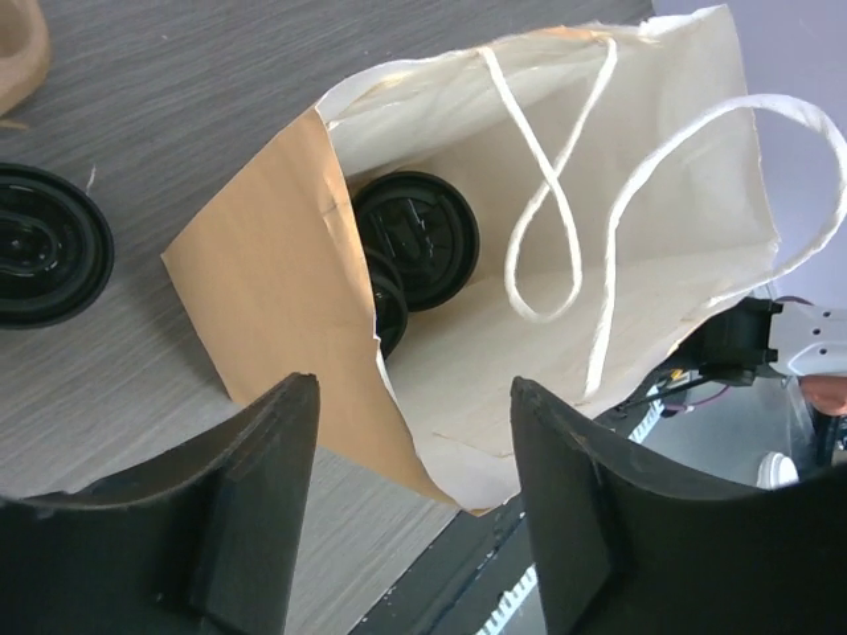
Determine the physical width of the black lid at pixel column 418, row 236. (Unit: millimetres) 60 mm
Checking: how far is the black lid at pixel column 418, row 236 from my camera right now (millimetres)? 312 mm
